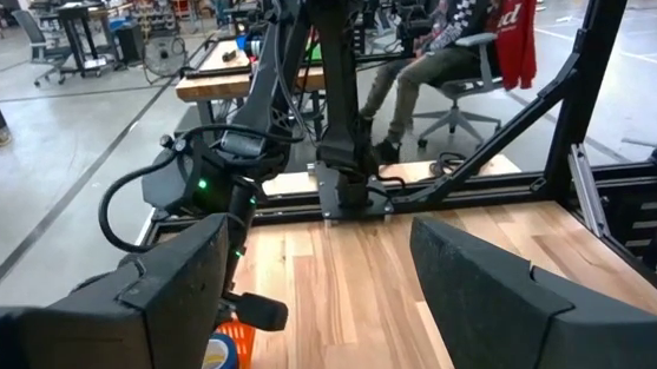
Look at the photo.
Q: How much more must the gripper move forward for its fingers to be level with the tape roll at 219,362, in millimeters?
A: approx. 225 mm
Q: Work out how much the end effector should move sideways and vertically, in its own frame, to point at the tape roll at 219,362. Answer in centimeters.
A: left by 8.4 cm and down by 28.3 cm
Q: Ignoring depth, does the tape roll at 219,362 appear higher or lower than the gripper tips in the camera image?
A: lower
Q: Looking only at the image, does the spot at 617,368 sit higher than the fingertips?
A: no
